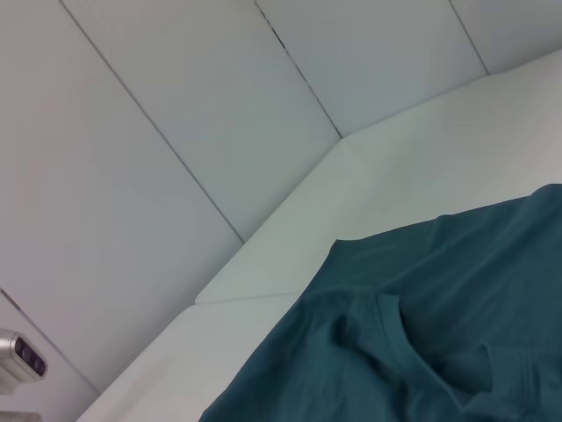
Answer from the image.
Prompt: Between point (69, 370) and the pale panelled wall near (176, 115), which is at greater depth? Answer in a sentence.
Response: Ranking point (69, 370) and the pale panelled wall near (176, 115) by depth, the farther comes out as the pale panelled wall near (176, 115).

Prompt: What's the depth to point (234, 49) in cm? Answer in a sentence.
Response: The camera is separated from point (234, 49) by 116.2cm.

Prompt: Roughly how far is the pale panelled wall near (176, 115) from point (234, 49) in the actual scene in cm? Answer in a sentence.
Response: Between the pale panelled wall near (176, 115) and point (234, 49), the distance is 21.5cm.

